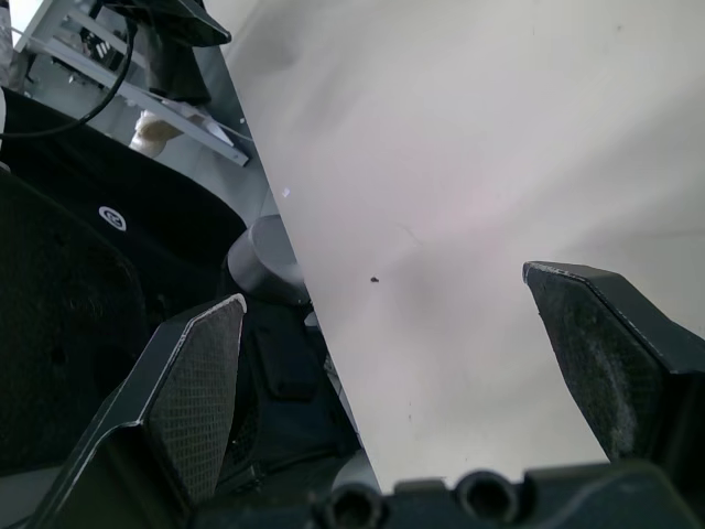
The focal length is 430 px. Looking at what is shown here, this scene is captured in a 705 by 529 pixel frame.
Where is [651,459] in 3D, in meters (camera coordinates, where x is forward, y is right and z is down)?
(0.063, 0.044, 0.029)

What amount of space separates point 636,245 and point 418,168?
0.088m

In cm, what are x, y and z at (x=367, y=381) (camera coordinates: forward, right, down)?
(16.5, 0.5, 4.6)

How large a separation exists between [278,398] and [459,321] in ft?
0.560

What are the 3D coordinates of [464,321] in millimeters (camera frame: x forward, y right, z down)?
(152, 39, 21)

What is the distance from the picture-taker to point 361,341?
0.172 m

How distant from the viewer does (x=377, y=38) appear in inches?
9.03

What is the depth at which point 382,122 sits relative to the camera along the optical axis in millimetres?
206

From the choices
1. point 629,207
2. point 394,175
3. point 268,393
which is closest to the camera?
point 629,207

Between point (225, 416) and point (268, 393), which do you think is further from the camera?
point (268, 393)

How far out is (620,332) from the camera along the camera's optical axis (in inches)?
2.67

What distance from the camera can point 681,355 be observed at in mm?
60

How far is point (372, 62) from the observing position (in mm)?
224

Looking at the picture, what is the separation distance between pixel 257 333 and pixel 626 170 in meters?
0.253

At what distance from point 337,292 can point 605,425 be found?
0.125 m

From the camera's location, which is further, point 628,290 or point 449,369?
point 449,369

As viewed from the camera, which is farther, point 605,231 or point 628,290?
point 605,231

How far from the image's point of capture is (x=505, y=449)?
0.129 m

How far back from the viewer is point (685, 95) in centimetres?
14.2

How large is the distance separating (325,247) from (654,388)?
0.151 metres

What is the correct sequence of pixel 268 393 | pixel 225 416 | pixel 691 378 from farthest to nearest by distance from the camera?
pixel 268 393 > pixel 225 416 > pixel 691 378

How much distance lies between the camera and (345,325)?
17.9 centimetres

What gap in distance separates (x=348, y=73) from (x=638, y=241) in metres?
0.165
